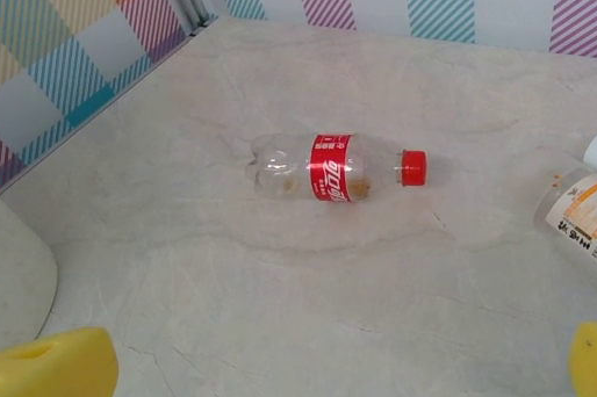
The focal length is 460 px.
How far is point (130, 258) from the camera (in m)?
0.441
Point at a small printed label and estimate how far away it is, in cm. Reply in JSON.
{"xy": [328, 166], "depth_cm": 38.3}
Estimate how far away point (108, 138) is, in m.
0.598
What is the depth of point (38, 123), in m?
0.671
